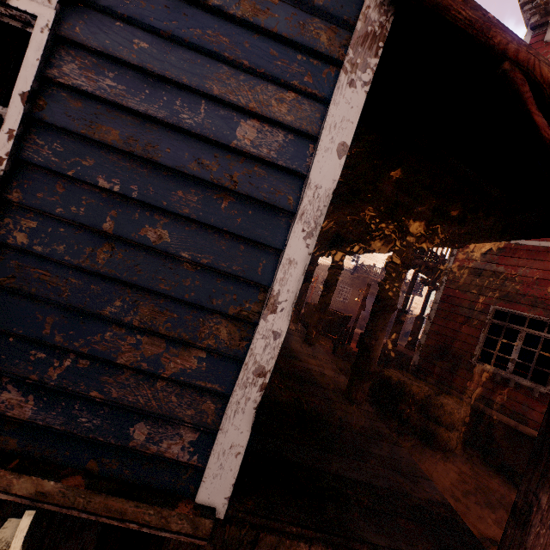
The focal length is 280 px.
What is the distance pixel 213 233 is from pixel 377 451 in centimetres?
273

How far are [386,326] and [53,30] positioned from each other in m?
4.12

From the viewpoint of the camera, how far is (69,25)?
4.50 feet

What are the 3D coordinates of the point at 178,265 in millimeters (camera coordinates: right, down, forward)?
(-519, -53, 1477)

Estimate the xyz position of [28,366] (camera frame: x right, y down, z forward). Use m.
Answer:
(-1.27, 0.47, 1.42)

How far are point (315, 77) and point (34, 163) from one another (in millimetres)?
1520

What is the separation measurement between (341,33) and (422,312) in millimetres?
13499

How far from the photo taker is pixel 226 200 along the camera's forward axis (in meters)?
1.48

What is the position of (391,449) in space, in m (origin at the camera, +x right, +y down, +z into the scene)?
(1.22, 1.83, 2.88)

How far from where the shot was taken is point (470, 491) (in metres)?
4.57

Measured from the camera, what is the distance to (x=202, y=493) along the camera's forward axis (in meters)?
1.50

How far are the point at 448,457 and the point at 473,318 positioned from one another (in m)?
3.38

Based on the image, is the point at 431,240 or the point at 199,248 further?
the point at 431,240

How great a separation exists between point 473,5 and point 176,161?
1.70m

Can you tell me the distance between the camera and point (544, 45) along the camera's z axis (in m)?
7.40

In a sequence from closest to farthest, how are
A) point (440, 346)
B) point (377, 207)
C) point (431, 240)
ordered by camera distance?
point (431, 240), point (377, 207), point (440, 346)

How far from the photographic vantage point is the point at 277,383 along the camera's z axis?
3617mm

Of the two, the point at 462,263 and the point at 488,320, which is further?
the point at 462,263

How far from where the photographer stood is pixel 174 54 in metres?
1.43

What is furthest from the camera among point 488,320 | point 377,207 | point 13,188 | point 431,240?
point 488,320

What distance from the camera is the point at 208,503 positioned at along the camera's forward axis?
59.4 inches

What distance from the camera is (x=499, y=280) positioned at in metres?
6.84
